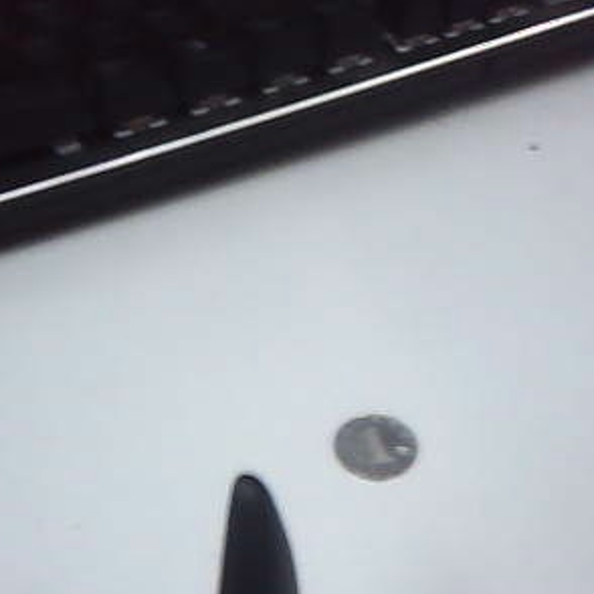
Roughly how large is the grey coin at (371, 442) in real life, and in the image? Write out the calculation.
Actual span ~ 1.8 cm
Edges: (349, 420), (402, 473)
Apparent span = sqrt((402 - 349)**2 + (473 - 420)**2) = 75 px
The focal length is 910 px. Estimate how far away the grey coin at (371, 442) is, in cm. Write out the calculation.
Distance = focal length * actual span / apparent span = 910 * 1.8 / 75 = 21.8 cm
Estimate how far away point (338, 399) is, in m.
0.22
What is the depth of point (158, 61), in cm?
25.6
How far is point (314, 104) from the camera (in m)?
0.27
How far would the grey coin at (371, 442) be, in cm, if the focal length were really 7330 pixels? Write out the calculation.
Distance = focal length * actual span / apparent span = 7330 * 1.8 / 75 = 175.9 cm
